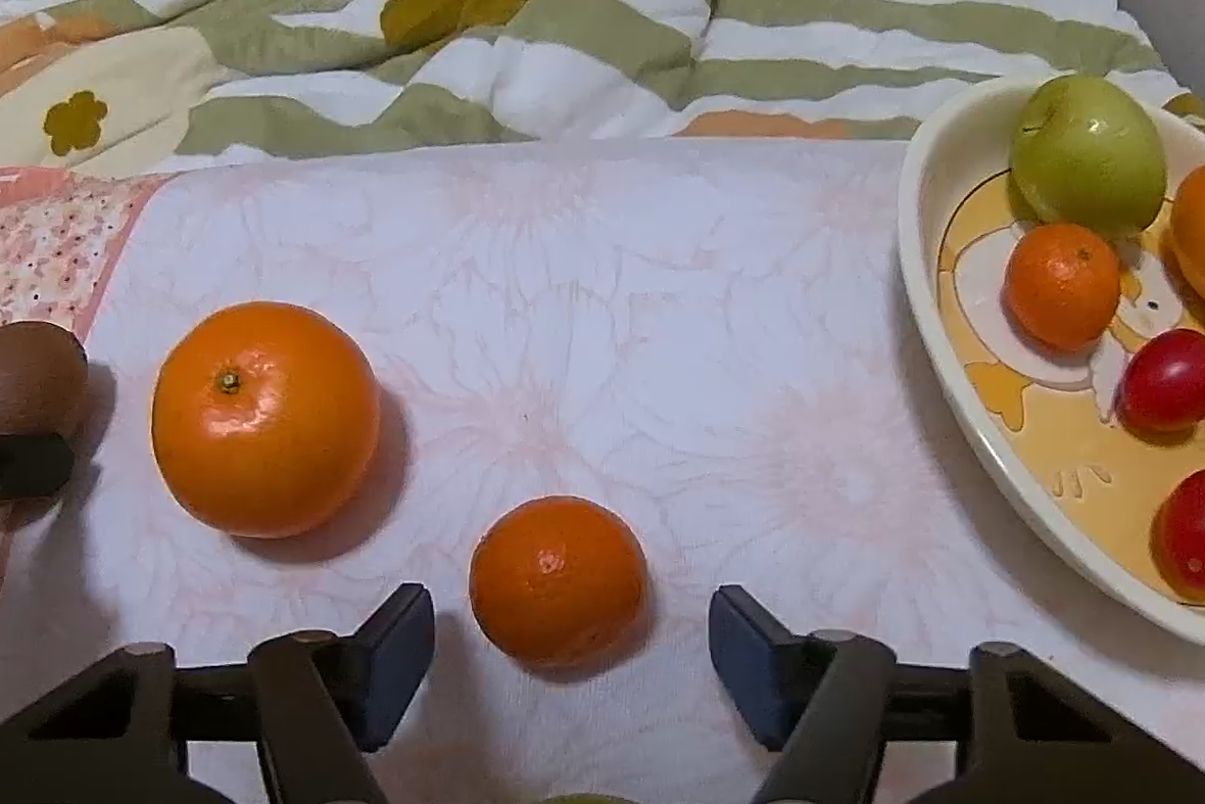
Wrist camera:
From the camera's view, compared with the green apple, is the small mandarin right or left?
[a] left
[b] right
a
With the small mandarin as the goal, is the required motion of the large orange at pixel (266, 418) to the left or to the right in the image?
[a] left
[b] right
b
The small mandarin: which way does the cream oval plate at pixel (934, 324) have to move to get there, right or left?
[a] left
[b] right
a
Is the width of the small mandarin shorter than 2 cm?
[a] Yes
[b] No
b
